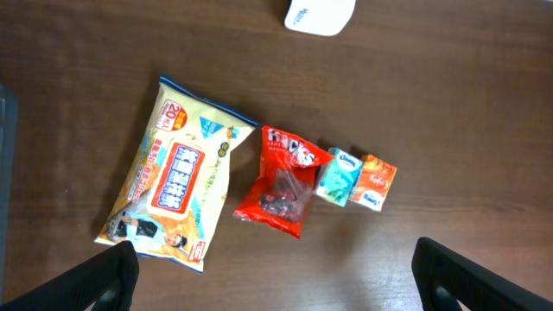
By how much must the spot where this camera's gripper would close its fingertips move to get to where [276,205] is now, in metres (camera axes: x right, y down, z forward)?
(0.000, 0.030, 0.271)

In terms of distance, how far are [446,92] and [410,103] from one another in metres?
0.080

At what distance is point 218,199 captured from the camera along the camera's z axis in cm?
37.4

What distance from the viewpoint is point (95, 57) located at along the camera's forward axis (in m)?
0.361

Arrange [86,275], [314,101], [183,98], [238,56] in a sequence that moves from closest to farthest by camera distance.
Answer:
[86,275] < [183,98] < [238,56] < [314,101]

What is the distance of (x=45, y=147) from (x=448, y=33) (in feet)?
2.152

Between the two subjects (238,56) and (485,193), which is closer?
(238,56)

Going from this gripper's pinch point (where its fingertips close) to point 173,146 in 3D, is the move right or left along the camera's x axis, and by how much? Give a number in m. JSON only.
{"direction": "left", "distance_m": 0.129}

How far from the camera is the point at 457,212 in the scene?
1.632ft

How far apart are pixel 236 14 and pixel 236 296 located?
1.336 ft

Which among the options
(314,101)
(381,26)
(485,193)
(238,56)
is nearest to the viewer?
(238,56)

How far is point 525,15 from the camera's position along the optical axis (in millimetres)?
558

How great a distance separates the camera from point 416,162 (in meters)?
0.478

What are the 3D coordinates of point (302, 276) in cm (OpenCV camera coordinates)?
(3.8, 18.0, 42.1)

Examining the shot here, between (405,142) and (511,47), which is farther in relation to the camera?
(511,47)

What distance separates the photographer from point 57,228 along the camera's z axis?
344mm

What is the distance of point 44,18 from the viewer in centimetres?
34.8

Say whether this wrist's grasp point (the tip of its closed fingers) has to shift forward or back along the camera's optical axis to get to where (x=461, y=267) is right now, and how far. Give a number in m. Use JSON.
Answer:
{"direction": "back", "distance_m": 0.021}

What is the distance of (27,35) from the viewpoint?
13.49 inches

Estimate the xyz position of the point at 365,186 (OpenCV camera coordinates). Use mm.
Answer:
(131, 45, 420)

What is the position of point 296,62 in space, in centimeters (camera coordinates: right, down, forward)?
(3.0, -14.4, 43.0)

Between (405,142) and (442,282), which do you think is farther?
(405,142)

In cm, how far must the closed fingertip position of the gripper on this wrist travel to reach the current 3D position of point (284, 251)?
33.8

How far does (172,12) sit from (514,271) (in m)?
0.742

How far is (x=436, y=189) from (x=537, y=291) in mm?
309

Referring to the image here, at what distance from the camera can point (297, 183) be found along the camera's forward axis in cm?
37.9

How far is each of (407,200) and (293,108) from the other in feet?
0.817
